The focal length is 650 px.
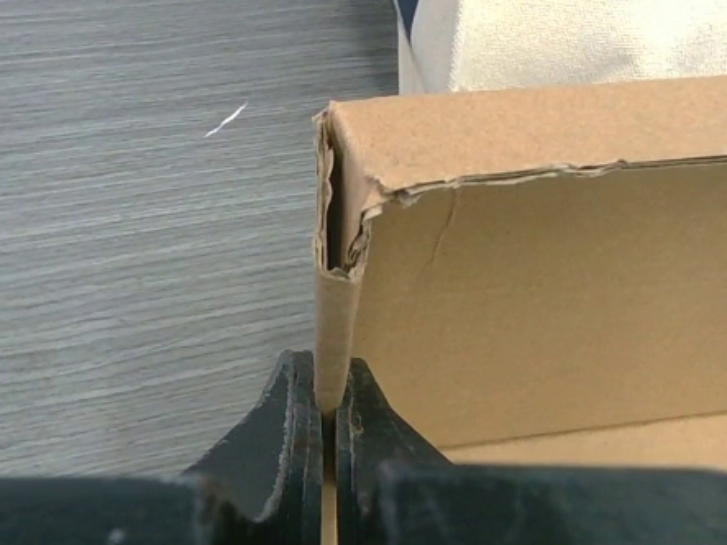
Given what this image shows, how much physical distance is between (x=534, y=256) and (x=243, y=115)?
0.550ft

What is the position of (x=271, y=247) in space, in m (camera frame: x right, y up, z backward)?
(-0.034, 0.009, -0.238)

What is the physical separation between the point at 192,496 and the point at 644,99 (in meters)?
0.095

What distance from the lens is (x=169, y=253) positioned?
0.763 ft

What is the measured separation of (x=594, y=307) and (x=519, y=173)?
0.084 metres

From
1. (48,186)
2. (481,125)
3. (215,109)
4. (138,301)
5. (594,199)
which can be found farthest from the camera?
(215,109)

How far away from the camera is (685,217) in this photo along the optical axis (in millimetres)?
143

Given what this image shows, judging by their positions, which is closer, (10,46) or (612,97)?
(612,97)

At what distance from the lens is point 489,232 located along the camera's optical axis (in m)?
0.133

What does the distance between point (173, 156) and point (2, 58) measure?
0.096 metres

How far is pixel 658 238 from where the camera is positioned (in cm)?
14.8

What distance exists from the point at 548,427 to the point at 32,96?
0.242m

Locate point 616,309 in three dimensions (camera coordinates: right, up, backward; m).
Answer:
(0.065, -0.010, -0.166)

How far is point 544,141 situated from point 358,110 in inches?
1.11

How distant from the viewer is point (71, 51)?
0.927 feet

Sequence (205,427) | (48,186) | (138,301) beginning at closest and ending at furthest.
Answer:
(205,427) → (138,301) → (48,186)

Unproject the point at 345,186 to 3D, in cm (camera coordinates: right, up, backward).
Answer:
(-0.3, 1.3, -9.9)

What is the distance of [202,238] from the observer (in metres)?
0.237

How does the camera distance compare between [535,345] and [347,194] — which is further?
[535,345]

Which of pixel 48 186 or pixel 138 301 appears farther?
pixel 48 186

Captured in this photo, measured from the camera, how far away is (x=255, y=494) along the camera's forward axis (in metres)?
0.072

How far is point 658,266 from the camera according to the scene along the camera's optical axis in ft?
0.511

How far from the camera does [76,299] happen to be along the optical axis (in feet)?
0.720
